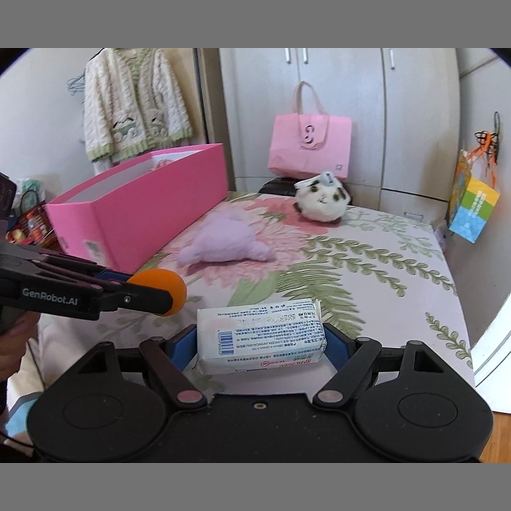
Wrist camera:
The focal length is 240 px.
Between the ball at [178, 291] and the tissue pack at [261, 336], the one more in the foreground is the tissue pack.
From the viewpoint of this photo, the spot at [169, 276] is 182 millimetres away.
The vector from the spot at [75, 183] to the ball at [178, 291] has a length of 1580 millimetres.
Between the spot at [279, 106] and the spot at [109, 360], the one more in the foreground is the spot at [109, 360].
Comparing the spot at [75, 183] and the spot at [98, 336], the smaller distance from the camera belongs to the spot at [98, 336].
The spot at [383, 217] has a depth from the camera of 356 millimetres.
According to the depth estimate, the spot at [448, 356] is 151 millimetres from the camera.
